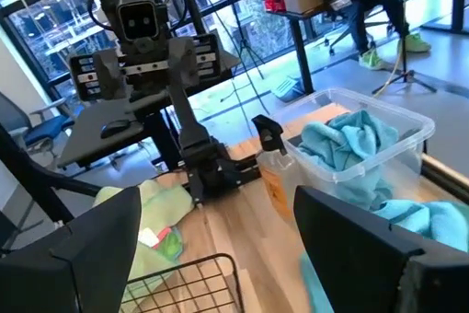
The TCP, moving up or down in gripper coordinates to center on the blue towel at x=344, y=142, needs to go 109 mm down.
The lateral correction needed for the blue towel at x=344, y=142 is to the right.
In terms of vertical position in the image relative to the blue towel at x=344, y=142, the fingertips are further down.
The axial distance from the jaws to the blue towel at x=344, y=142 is 366 mm.
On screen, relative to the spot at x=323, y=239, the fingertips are higher.
